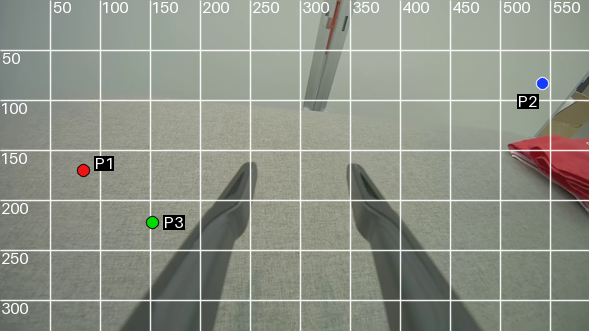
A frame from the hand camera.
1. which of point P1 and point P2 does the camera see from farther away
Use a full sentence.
From the camera's viewpoint, the farther of point P1 and point P2 is point P2.
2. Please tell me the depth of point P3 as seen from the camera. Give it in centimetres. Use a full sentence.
The camera depth at point P3 is 16.8 cm.
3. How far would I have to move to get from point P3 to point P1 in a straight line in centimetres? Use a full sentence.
The straight-line distance between point P3 and point P1 is 9.6 cm.
